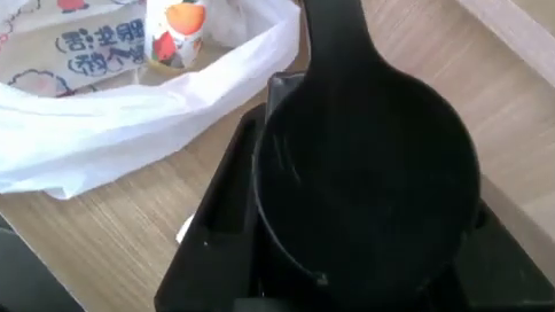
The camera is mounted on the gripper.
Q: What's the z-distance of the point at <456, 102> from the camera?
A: 16.6 in.
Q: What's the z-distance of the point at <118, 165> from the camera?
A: 14.2 in.
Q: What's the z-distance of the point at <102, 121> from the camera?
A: 12.7 in.
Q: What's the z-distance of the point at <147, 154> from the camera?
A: 14.8 in.
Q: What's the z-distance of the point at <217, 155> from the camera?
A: 16.0 in.
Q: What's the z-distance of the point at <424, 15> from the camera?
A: 15.2 in.
